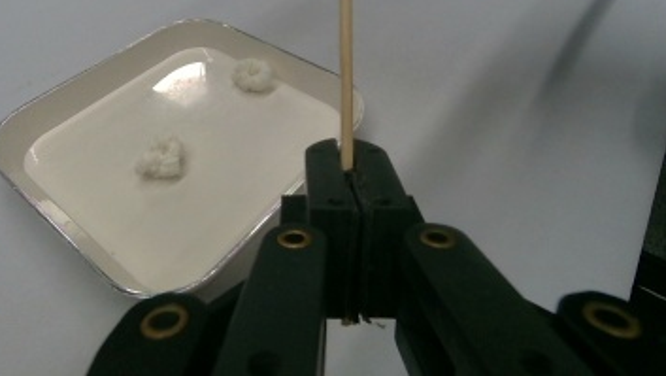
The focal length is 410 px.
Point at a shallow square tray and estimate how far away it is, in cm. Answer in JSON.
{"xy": [157, 231], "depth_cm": 18.5}
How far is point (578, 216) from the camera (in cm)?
18.7
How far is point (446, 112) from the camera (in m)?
0.23
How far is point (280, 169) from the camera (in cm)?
20.7
